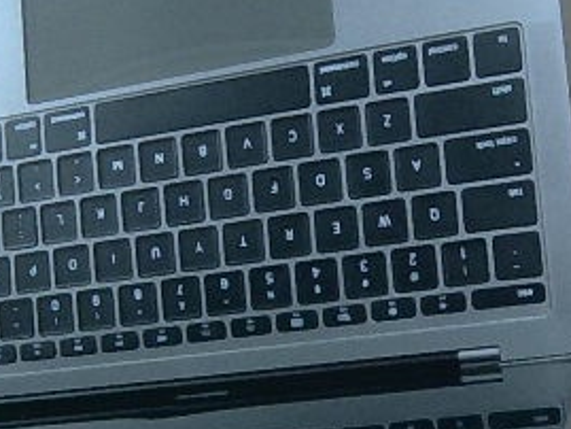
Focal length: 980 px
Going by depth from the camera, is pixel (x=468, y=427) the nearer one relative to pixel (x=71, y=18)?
Yes
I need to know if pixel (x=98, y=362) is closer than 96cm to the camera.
Yes
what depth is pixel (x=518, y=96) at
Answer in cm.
35.2
